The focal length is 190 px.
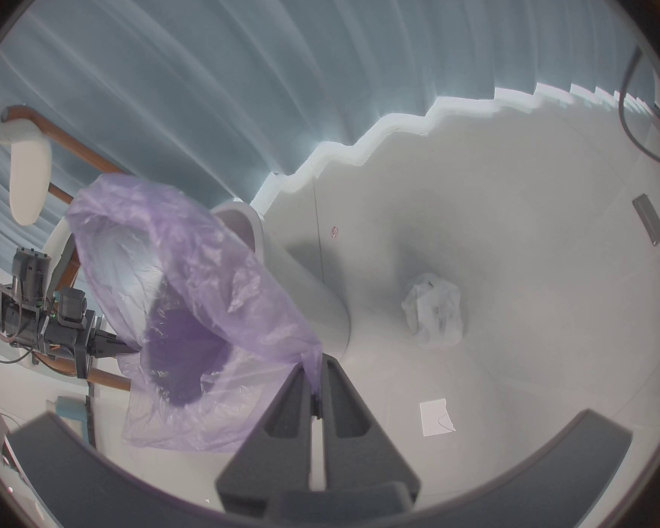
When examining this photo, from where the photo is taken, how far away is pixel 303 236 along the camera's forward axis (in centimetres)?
47.1

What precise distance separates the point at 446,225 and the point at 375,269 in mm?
151

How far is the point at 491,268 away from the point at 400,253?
0.502 feet

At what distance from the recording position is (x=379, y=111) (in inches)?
18.81

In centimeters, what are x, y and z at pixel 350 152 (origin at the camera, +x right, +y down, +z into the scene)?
(6.1, -31.9, 51.2)

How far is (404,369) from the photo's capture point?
25.0 centimetres

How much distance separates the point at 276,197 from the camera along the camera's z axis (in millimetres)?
578

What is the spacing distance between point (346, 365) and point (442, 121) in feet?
2.083

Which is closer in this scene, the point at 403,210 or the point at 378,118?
the point at 403,210

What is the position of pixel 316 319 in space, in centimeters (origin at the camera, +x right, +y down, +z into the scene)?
(-1.6, 6.7, 23.3)

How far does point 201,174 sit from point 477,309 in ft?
2.355

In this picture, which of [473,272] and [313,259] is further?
[313,259]

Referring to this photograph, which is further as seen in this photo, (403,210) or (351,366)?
(403,210)

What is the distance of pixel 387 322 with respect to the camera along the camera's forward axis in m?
0.301

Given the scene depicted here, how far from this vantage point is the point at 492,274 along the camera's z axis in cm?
24.9

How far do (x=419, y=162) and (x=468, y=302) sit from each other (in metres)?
0.318

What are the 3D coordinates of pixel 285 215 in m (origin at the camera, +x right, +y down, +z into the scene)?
(-0.124, -0.137, 0.528)

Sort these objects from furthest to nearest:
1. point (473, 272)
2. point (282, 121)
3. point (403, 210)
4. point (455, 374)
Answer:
point (282, 121) → point (403, 210) → point (473, 272) → point (455, 374)

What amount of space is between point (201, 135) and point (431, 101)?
2.128 feet

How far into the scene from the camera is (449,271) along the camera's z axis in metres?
0.281

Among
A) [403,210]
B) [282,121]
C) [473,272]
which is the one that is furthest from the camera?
[282,121]

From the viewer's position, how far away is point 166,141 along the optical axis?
14.04 inches

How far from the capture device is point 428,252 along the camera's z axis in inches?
12.16
